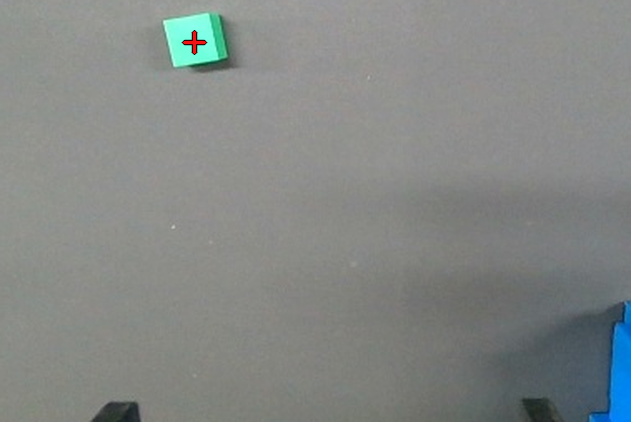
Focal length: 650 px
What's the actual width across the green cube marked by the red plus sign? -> ~4.5 centimeters.
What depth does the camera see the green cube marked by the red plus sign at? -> ~48.5 centimeters.
